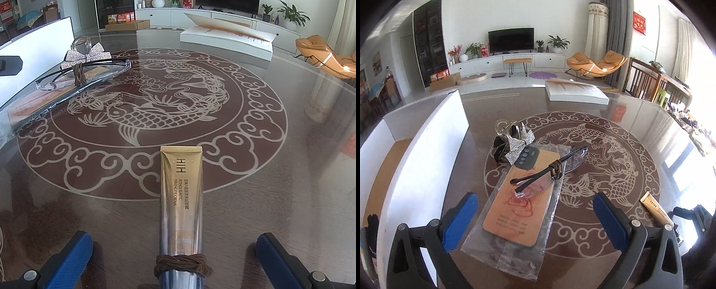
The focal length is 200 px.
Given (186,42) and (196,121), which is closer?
(196,121)

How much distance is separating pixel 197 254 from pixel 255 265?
0.141ft

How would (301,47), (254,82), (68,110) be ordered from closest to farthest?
(68,110), (254,82), (301,47)

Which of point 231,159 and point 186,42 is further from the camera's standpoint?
point 186,42

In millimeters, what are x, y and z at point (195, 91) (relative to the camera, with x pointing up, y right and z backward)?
(65, 21, -235)

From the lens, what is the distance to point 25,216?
0.368 ft

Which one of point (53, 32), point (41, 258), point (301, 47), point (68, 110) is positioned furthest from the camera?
point (301, 47)

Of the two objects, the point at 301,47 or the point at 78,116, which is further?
the point at 301,47

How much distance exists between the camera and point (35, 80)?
31.2cm

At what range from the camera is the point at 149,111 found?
20.3cm

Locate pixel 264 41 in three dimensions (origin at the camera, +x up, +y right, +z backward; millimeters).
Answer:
(273, 218, -414)

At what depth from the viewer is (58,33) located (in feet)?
1.052

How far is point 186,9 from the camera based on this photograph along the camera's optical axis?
2341 millimetres

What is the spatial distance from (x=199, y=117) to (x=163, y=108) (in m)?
0.040

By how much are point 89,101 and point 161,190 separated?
0.538ft

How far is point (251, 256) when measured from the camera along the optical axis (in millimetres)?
101

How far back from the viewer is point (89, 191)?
0.132 m

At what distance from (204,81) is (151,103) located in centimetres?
8.8

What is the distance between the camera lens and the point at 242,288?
3.39 inches

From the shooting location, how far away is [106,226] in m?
0.114

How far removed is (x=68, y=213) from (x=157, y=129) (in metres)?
0.107

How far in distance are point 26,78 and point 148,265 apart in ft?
1.319

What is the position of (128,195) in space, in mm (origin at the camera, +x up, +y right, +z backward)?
(-35, -35, -131)
